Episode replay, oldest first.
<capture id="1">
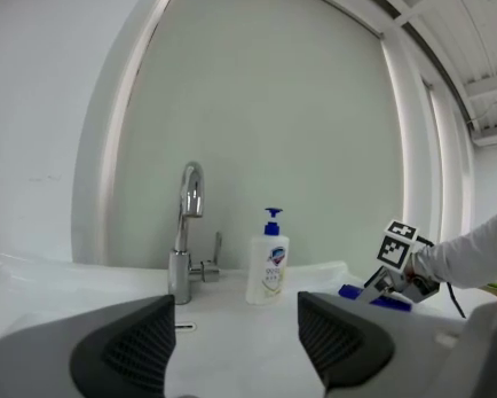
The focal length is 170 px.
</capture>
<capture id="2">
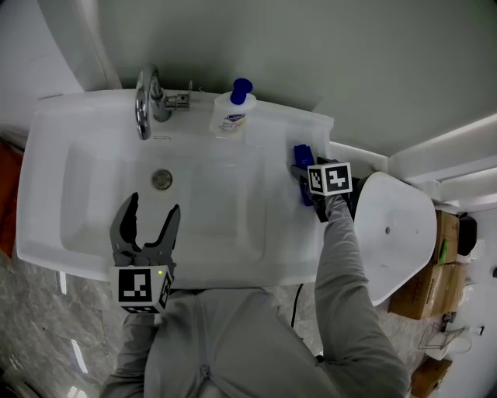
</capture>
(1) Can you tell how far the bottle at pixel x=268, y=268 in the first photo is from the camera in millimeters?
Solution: Around 315 mm.
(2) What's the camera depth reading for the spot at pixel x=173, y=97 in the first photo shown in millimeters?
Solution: Around 492 mm.
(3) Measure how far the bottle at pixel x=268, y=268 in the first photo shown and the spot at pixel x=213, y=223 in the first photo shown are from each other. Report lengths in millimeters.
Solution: Around 255 mm.
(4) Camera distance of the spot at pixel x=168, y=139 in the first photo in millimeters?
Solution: Around 483 mm.
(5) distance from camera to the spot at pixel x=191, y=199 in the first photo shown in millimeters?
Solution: Around 187 mm.
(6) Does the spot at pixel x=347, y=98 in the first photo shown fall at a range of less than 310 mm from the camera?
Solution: No.
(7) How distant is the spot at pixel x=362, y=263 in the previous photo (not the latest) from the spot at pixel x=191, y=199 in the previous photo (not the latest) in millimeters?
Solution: Around 884 mm.
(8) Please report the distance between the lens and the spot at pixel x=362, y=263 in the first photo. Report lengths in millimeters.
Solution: Around 734 mm.
